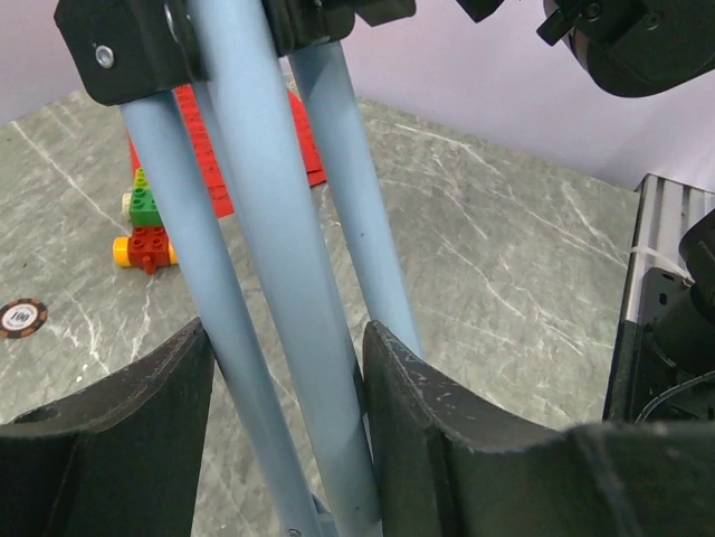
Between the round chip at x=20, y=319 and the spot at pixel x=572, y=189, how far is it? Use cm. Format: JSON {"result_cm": 60.1}
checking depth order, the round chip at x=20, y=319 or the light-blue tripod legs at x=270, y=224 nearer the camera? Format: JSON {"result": "light-blue tripod legs"}
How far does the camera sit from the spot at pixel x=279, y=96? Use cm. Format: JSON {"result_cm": 9.8}
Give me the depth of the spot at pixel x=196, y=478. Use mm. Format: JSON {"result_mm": 111}
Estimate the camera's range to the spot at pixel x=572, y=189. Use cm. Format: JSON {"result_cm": 60.6}
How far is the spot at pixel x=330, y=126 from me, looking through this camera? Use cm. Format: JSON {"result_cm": 13.5}
